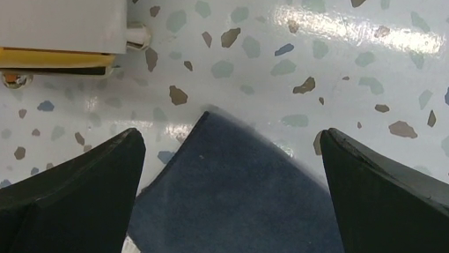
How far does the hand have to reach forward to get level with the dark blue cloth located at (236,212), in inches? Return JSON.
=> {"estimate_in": 1.1}
